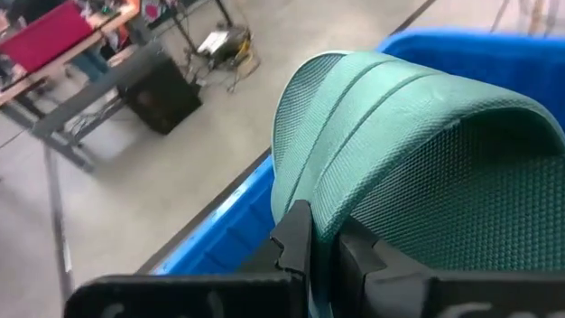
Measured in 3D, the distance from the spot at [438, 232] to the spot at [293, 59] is 8.2ft.
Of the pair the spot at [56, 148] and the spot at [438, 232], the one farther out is the spot at [56, 148].
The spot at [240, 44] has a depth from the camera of 9.4ft.
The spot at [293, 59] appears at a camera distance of 8.1ft.
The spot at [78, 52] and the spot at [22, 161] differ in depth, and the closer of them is the spot at [78, 52].
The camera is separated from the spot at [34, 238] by 7.4ft.
